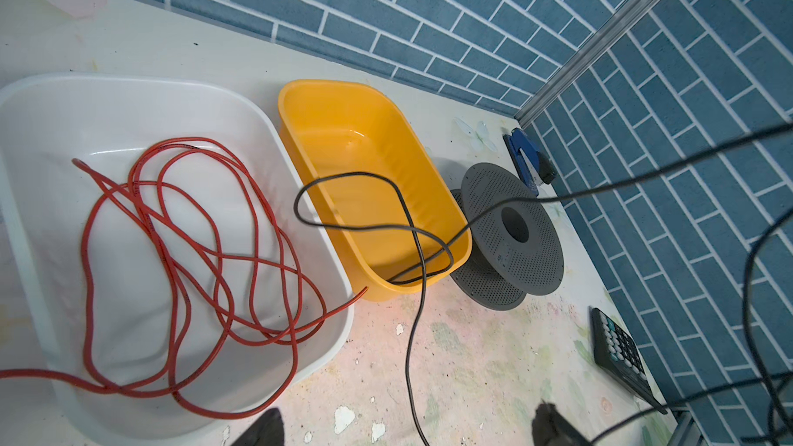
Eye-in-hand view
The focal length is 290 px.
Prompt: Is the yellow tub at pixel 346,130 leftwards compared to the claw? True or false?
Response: True

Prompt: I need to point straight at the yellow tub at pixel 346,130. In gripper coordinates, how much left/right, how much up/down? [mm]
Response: The alignment correction needed for the yellow tub at pixel 346,130 in the end effector's frame is 78 millimeters to the left and 44 millimeters up.

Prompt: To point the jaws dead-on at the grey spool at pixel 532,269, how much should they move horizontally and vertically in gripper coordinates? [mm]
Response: To line the gripper up with the grey spool at pixel 532,269 in its own frame, it should move 174 millimeters to the right and 112 millimeters down.

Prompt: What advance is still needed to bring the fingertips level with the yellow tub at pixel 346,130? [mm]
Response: The along-axis distance from the fingertips to the yellow tub at pixel 346,130 works out to 369 millimeters.

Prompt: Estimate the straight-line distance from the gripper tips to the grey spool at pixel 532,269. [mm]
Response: The gap between the jaw tips and the grey spool at pixel 532,269 is about 346 millimeters.

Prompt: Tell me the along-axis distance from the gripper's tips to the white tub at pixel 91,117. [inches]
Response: Ignoring sideways offset, the white tub at pixel 91,117 is ahead of the fingertips along the gripper's axis by 7.3 inches.

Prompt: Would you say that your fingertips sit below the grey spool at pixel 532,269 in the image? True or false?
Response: True.

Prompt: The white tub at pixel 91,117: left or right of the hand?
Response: To bring the tool in line with the white tub at pixel 91,117, nudge it left.

